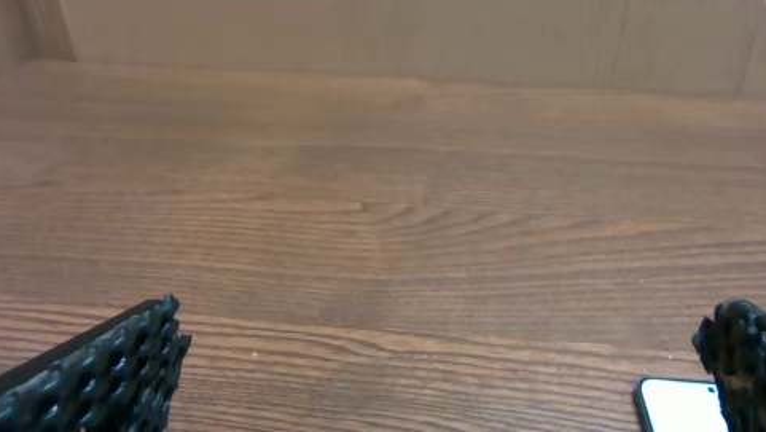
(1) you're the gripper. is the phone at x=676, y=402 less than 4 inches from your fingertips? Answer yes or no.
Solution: Yes.
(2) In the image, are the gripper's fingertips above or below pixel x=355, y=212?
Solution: Below.
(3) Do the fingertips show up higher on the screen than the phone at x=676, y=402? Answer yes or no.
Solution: Yes.
